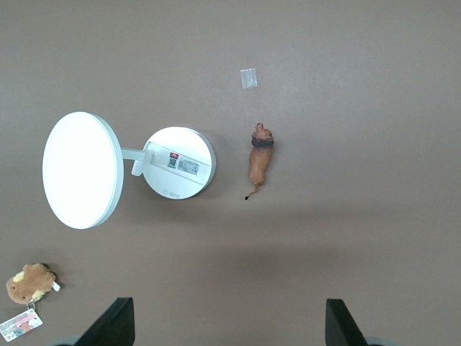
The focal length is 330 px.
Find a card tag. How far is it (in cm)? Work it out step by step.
Location: (18, 325)
Endpoints: (1, 334), (38, 315)
Size in the image = √((38 − 1)² + (334 − 315)²) = 42 px
True size ≈ 8.2 cm
Distance = focal length × true size ÷ size in the image = 330 × 8.2 ÷ 42 = 64.4 cm
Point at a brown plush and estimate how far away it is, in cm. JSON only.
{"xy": [32, 282], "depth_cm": 57.5}
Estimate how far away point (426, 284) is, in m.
0.550
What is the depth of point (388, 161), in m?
0.529
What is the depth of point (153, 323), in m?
0.600
